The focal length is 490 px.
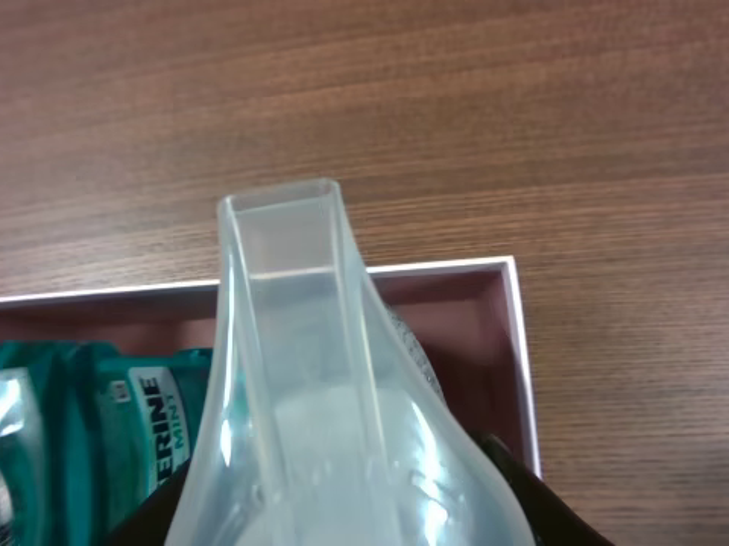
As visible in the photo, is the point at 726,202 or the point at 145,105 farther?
the point at 145,105

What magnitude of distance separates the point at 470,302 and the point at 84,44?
265 millimetres

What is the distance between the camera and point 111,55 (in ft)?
0.92

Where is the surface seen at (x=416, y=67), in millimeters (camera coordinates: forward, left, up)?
(257, -27, 108)

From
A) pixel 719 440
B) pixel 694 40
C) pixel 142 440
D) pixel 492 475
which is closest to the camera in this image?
pixel 492 475

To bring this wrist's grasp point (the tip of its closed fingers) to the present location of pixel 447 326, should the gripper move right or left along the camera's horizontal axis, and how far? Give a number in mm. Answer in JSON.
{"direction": "right", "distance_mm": 39}

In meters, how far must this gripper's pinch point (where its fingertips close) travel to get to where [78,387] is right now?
0.08

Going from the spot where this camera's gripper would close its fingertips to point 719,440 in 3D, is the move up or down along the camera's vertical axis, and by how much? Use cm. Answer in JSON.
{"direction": "down", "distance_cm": 3.7}

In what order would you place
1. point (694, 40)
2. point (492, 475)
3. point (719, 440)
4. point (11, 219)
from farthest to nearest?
point (11, 219), point (694, 40), point (719, 440), point (492, 475)

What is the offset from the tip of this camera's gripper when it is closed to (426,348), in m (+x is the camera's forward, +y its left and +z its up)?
(0.134, -0.029, 0.000)

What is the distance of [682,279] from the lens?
22.2cm

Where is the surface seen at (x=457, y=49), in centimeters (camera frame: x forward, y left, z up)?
(25.6, -4.9, 11.7)

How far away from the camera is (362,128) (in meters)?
0.25

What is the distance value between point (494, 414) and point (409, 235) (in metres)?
0.09

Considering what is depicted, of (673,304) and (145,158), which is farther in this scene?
(145,158)

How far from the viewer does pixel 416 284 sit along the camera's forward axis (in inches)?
6.77

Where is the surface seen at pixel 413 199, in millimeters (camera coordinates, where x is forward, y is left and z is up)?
(244, -24, 36)

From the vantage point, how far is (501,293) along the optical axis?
156 millimetres

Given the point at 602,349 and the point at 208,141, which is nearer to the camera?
the point at 602,349

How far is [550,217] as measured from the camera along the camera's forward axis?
23.4cm

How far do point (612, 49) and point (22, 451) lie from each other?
286 millimetres

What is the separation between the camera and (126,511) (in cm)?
12.2

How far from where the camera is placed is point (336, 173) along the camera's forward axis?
251 millimetres

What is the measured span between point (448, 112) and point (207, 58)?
0.14 meters

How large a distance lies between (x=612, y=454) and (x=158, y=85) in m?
0.29

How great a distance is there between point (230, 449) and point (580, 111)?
232 mm

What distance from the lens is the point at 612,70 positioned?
0.24 m
